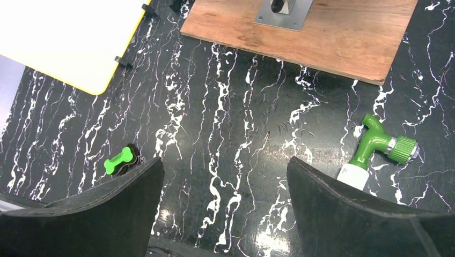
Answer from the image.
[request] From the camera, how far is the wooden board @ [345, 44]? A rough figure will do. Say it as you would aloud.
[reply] sixteen inches
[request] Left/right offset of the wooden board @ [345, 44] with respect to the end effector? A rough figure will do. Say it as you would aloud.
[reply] nine inches to the right
